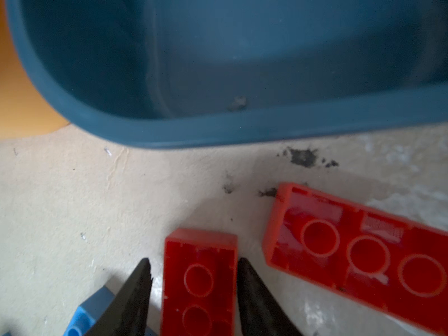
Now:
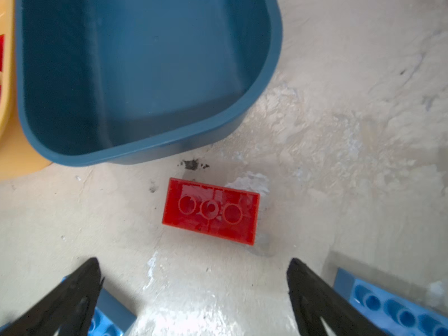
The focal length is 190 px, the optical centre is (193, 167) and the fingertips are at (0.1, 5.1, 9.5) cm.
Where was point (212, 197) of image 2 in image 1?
[376, 234]
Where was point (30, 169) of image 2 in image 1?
[39, 129]
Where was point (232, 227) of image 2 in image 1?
[419, 301]
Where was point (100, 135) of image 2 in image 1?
[149, 88]
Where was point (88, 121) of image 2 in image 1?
[135, 60]
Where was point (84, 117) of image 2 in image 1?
[129, 51]
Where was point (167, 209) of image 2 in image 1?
[275, 237]
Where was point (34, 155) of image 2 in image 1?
[43, 106]
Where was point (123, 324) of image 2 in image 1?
out of view
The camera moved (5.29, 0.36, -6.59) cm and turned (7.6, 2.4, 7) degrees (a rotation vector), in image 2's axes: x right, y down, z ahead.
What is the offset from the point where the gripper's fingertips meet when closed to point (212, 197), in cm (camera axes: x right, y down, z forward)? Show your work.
Same point in image 1: (376, 234)
Lens distortion: small
With the camera's turn undone = (376, 234) rotated by (-7.6, -2.4, -7) degrees = (378, 237)
Disparity in x = 378 - 212 = 166 px
Pixels from centre = 378 - 193 = 185 px
Depth = (focal length · move right - pixels from centre · move ahead) / disparity = (190 · 5.29 - 185 · (-6.59)) / 166 = (1005.1 - (-1219.15)) / 166 = 2224.25 / 166 = 13.4 cm
Right of the camera = (x - centre x) · depth / focal length = (212 - 193) · 13.4 / 190 = 1.3 cm
Down from the camera = (y - centre y) · depth / focal length = (197 - 167) · 13.4 / 190 = 2.1 cm
From the fingertips = (right, down, depth) - fingertips = (1.3, 2.1, 13.4) - (0.1, 5.1, 9.5) = (1.2, -3.0, 3.9) cm
Between the fingers? no
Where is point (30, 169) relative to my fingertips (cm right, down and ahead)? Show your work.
Same point in image 1: (39, 129)
Lens distortion: small
With the camera's turn undone = (39, 129) rotated by (-7.6, -2.4, -7) degrees = (25, 174)
Disparity in x = 25 - 30 = -5 px, too small to triangulate
Depth by eye ≈ 17.0 cm
Right of the camera = (x - centre x) · depth / focal length = (30 - 193) · 17.0 / 190 = -14.6 cm
Down from the camera = (y - centre y) · depth / focal length = (169 - 167) · 17.0 / 190 = 0.2 cm
From the fingertips = (right, down, depth) - fingertips = (-14.6, 0.2, 17.0) - (0.1, 5.1, 9.5) = (-14.7, -4.9, 7.5) cm
Between the fingers? no
